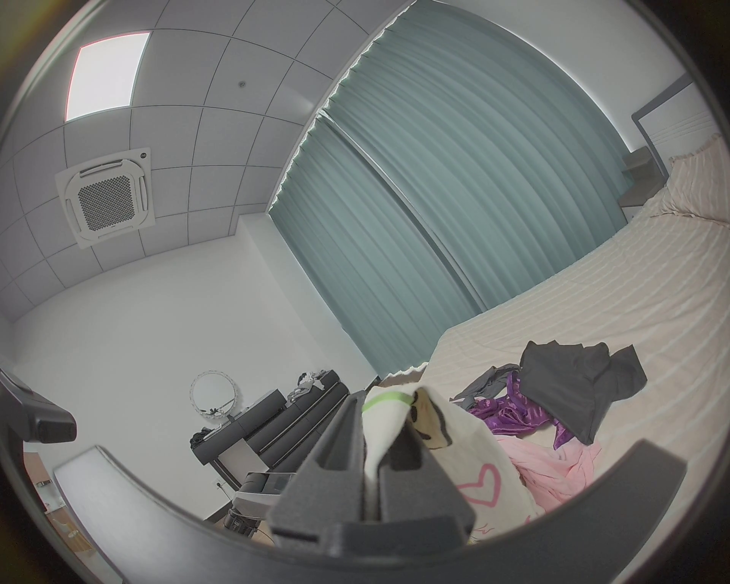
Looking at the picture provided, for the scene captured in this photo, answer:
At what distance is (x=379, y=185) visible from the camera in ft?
5.32

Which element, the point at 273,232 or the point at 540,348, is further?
the point at 273,232

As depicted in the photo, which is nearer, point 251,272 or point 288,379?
point 288,379

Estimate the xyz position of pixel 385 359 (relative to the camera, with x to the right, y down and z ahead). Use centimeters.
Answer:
(25.7, 81.8, 230.2)

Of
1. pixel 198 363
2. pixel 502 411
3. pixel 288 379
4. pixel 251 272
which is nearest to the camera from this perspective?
pixel 502 411

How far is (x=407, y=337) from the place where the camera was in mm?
2029

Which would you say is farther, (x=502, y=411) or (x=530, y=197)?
(x=530, y=197)

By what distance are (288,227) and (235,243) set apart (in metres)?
0.87

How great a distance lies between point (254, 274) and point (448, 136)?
2.67 meters

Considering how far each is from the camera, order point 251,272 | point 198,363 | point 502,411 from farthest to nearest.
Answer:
point 251,272, point 198,363, point 502,411

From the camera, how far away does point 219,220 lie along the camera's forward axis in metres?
2.14

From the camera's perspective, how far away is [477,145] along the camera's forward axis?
1.09 metres

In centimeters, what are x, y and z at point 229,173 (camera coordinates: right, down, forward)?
(-147.0, -129.1, 166.7)

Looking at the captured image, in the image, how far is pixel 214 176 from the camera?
5.139ft

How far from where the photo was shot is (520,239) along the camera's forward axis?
1.16m

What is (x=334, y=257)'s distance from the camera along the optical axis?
7.252 ft

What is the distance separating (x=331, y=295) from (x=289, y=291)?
1.722ft

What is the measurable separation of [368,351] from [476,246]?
1.73m

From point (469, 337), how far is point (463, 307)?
58.4cm

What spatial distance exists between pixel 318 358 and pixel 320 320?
465 millimetres

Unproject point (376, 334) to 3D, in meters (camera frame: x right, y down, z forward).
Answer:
(0.140, 0.496, 2.250)

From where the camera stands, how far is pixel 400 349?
2.13m

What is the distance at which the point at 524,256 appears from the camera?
1175mm
